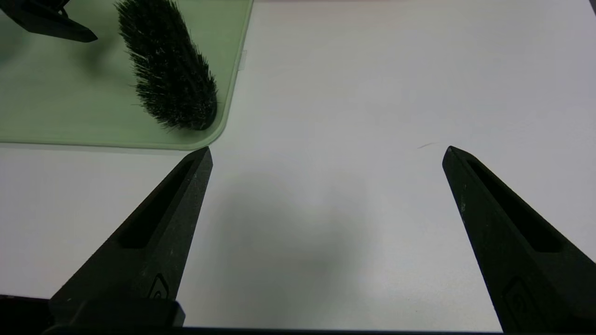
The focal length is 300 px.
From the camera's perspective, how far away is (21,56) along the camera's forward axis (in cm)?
37.4

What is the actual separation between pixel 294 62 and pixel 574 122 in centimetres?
29.0

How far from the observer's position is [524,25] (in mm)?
346

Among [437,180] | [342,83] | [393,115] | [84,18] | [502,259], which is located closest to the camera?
[502,259]

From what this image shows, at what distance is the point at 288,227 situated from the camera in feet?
0.881

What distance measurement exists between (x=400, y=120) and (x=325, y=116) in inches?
2.97

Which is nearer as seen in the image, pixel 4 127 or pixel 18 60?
pixel 4 127

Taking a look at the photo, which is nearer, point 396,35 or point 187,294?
point 187,294

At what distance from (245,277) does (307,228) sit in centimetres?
6.6

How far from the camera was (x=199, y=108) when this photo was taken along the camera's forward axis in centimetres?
26.5

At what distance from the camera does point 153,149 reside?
1.017ft

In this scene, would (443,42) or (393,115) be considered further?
(443,42)

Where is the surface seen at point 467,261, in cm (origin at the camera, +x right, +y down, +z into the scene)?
(13.7, 7.6, 24.7)

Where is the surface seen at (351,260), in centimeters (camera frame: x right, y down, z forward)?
(4.3, 7.6, 25.3)

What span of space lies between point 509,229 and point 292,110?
0.261 meters

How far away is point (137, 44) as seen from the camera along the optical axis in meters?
0.263

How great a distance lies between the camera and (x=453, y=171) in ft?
0.353

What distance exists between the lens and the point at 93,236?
0.906 ft

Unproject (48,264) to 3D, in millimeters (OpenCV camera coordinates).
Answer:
(-226, 85, 268)

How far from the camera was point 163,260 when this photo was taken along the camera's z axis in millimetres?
73

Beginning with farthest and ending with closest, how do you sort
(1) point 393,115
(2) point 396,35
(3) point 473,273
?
(2) point 396,35 > (1) point 393,115 > (3) point 473,273

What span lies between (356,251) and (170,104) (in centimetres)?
20.1

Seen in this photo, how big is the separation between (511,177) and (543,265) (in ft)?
0.818
